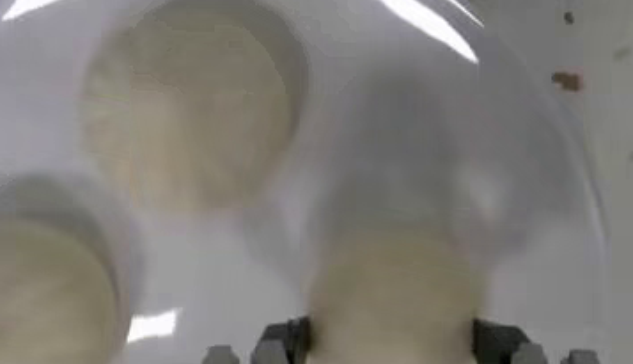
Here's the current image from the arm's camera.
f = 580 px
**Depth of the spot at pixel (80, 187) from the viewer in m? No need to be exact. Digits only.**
0.25

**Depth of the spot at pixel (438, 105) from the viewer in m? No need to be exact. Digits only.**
0.25

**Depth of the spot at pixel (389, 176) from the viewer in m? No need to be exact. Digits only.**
0.26

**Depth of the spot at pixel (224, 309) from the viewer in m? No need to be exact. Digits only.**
0.25

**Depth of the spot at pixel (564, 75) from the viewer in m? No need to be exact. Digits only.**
0.27

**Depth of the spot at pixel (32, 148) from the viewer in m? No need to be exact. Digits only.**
0.25

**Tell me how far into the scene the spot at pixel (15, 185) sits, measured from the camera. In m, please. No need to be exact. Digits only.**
0.25

